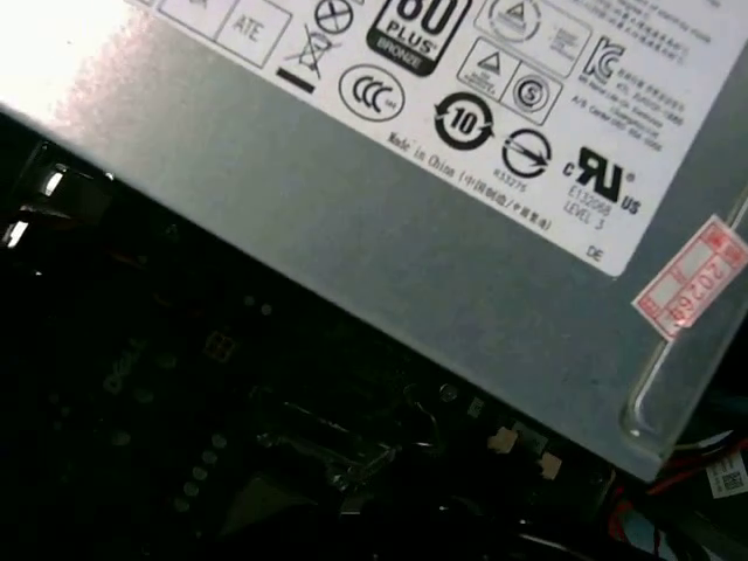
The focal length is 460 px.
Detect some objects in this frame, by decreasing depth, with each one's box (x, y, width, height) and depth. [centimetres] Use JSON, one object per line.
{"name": "dark computer motherboard", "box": [0, 130, 614, 430], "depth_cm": 19.2}
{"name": "silver metal power supply", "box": [0, 0, 748, 478], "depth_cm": 5.4}

